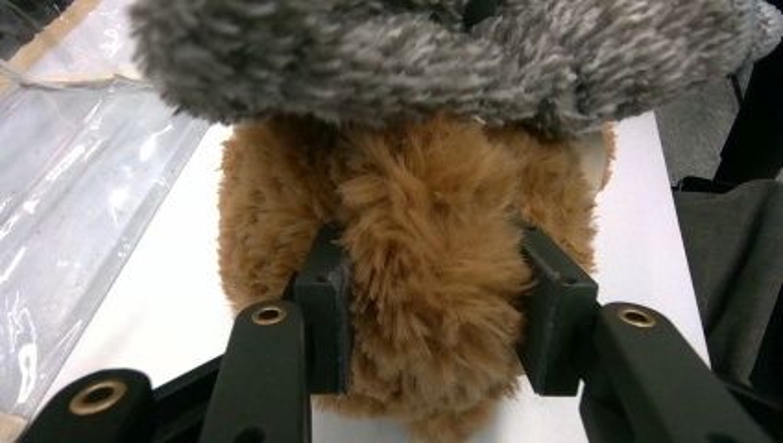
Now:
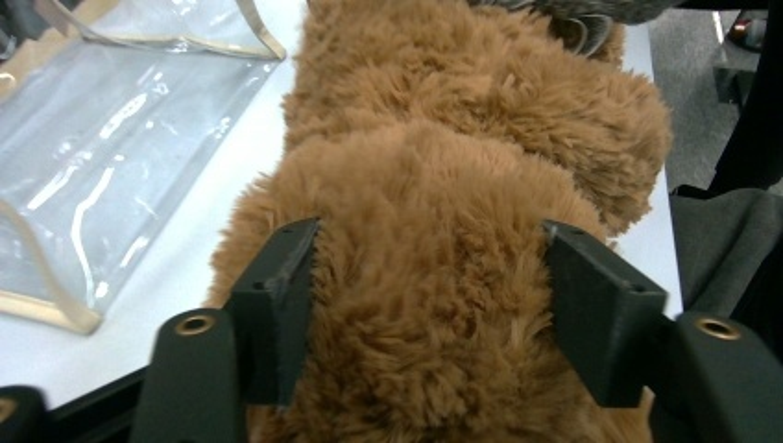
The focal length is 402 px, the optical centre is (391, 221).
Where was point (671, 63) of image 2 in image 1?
hidden
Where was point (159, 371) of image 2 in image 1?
on the gripper
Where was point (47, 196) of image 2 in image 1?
out of view
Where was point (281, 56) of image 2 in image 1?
hidden
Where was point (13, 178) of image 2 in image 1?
out of view
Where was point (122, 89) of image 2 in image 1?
[61, 138]
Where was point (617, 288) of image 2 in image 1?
on the gripper
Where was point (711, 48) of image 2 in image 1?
hidden
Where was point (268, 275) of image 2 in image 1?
on the gripper
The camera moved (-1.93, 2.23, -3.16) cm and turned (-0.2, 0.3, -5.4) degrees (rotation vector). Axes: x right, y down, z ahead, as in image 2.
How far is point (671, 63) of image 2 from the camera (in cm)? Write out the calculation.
In image 1: hidden, so can't triangulate
Depth ≈ 131.1 cm
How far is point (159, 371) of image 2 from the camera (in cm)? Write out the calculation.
In image 1: it moves with the camera, so can't triangulate
Depth ≈ 5.2 cm
